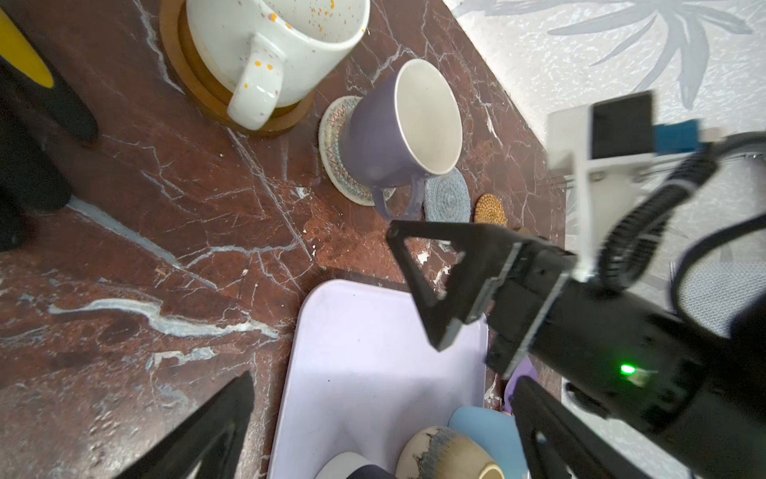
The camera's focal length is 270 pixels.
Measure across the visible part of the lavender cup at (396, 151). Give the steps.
Real size ≈ 11.1 cm
Edge pixels: (360, 182), (456, 102)
Apparent size = sqrt((456 - 360)^2 + (182 - 102)^2) = 125 px
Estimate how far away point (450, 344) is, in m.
0.141
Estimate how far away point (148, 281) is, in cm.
17.1
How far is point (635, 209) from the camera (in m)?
0.128
